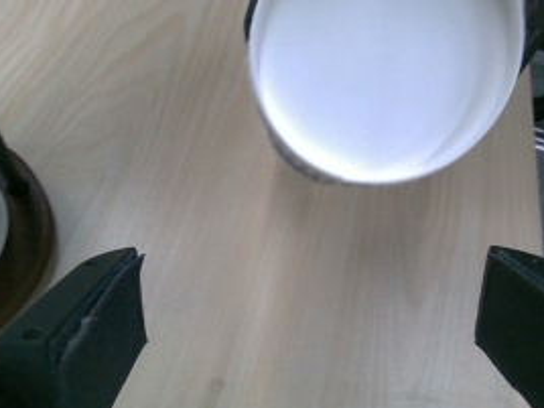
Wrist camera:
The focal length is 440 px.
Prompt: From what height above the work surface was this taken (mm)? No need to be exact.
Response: 182 millimetres.

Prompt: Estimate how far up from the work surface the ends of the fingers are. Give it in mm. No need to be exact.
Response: 82 millimetres.

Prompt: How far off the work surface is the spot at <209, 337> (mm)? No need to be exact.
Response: 0 millimetres.

